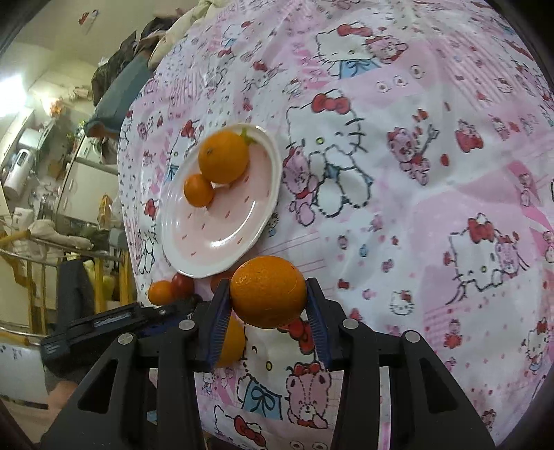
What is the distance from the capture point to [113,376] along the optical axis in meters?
0.046

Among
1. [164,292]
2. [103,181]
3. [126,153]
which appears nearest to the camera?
[164,292]

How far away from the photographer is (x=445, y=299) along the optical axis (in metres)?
0.100

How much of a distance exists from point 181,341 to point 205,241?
20.4cm

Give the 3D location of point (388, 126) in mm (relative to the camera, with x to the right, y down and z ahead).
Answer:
(103, -89, 147)

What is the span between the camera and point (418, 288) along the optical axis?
0.114m

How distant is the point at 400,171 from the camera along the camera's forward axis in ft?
0.481

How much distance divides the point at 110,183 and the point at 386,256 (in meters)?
2.855

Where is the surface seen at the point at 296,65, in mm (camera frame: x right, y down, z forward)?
(39, -231, 232)

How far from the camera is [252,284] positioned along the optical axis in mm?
101

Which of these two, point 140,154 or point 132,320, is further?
point 140,154

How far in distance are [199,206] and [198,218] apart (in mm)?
28

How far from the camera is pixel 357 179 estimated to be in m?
0.157

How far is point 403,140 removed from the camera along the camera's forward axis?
0.463ft

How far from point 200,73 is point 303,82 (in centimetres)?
32.8

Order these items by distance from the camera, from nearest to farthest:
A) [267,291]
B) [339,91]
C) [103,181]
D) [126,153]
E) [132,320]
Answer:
[267,291] → [132,320] → [339,91] → [126,153] → [103,181]

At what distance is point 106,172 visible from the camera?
6.645ft

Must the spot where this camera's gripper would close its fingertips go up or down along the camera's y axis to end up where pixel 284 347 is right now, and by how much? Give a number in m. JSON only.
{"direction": "down", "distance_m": 0.067}

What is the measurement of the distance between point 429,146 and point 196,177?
25.5 cm

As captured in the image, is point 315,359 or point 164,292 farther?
point 164,292

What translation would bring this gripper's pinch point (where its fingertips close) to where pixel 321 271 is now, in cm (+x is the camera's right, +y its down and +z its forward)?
(4.0, -0.4, 3.1)

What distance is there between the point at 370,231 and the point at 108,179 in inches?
112.78

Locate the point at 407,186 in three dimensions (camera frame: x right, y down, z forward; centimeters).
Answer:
(11.1, -3.6, 14.3)

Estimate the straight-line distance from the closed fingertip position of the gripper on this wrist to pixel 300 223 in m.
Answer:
0.074

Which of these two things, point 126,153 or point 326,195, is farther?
point 126,153

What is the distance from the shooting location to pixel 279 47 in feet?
0.837

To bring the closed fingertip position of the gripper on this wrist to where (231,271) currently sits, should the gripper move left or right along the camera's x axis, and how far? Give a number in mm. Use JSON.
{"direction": "left", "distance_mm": 39}
